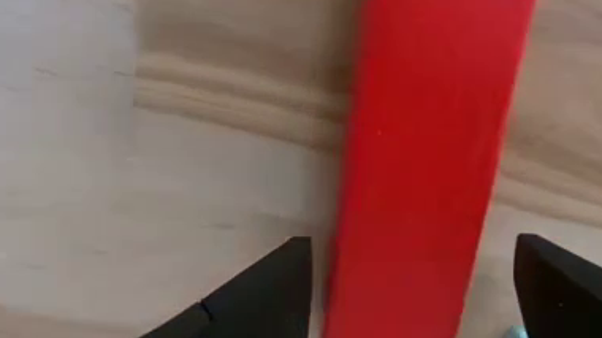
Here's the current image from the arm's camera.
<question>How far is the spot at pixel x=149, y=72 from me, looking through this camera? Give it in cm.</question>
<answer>10.8 centimeters</answer>
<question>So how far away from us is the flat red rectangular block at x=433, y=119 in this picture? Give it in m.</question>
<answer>0.092 meters</answer>
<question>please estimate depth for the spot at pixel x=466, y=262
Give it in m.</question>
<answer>0.102 meters</answer>
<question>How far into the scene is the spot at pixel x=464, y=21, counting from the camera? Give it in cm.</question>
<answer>8.6 centimeters</answer>
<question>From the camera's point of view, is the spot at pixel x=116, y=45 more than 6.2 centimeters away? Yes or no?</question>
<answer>yes</answer>
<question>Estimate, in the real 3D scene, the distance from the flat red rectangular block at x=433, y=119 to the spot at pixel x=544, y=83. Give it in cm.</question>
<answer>3.3 centimeters</answer>
